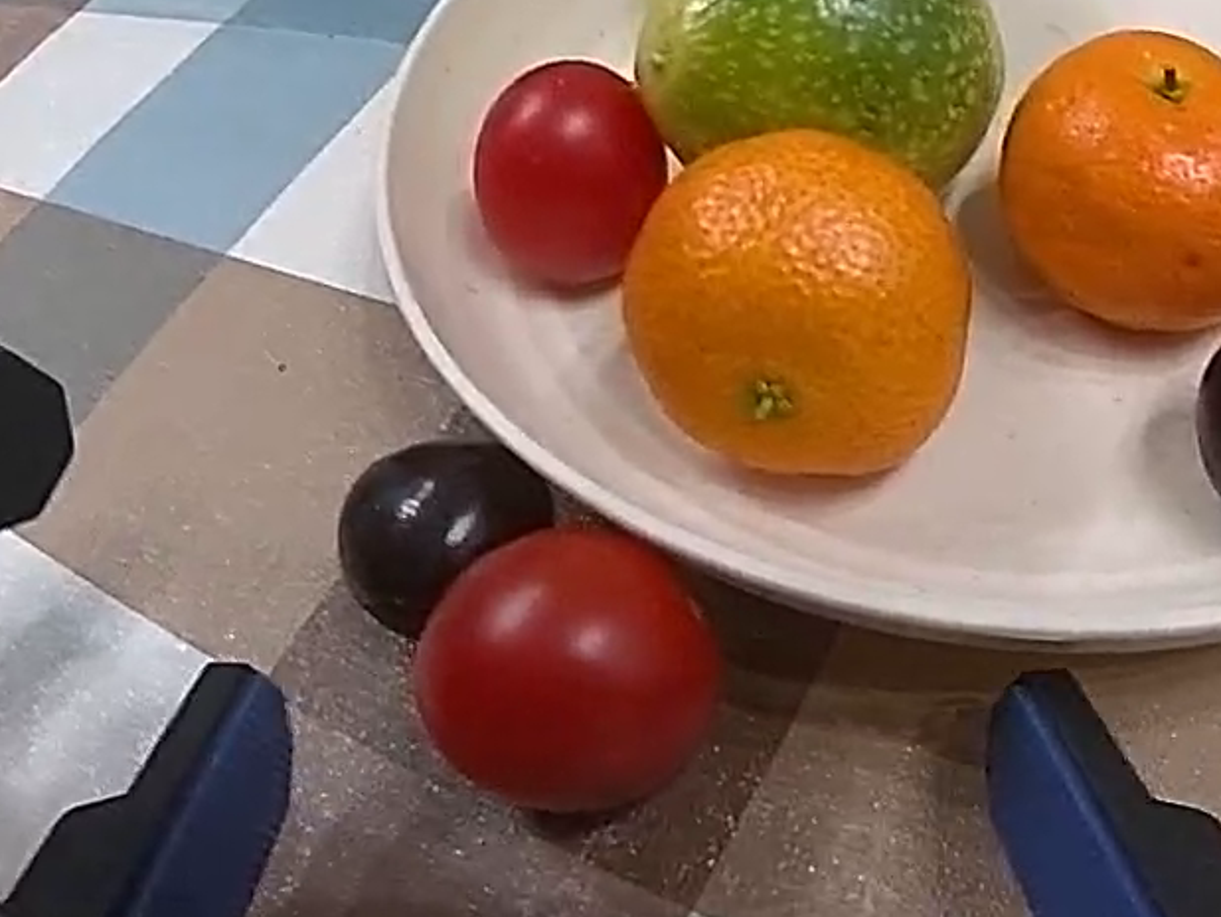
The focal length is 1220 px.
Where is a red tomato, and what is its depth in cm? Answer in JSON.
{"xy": [571, 663], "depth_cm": 13.3}
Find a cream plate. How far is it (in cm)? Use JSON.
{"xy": [1065, 520], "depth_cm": 15.9}
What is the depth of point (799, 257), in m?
0.145
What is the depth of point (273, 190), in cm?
25.3
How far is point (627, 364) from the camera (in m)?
0.189
